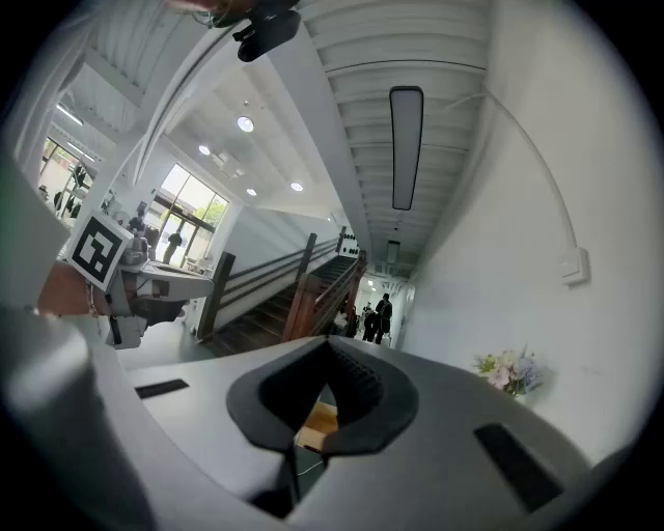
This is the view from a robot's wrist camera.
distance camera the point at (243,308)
Close to 240.1 centimetres.
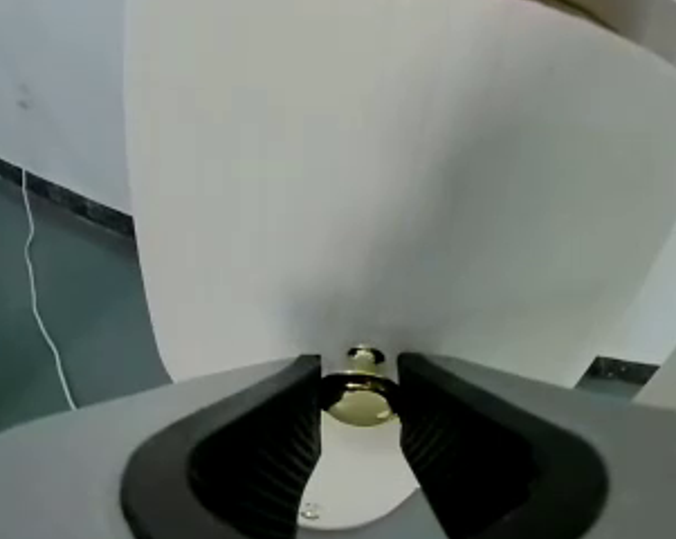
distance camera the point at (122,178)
Close to 94.5 centimetres.
